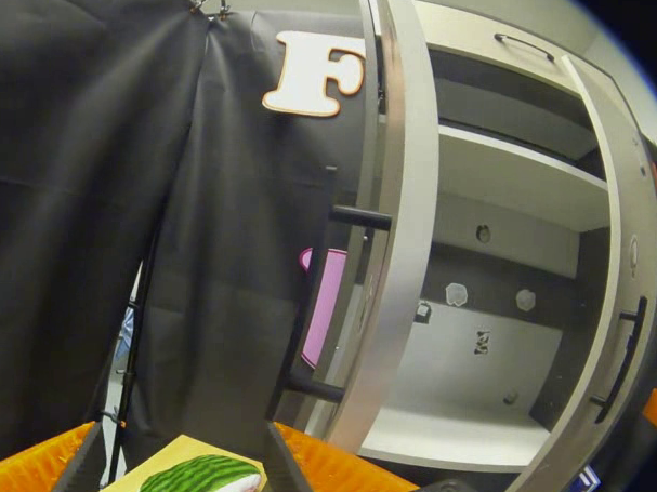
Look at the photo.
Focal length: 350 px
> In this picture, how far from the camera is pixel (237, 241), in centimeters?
73 cm
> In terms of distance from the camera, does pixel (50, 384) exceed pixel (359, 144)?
No
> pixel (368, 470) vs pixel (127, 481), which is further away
Pixel (127, 481)
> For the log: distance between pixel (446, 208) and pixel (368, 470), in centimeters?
61 cm
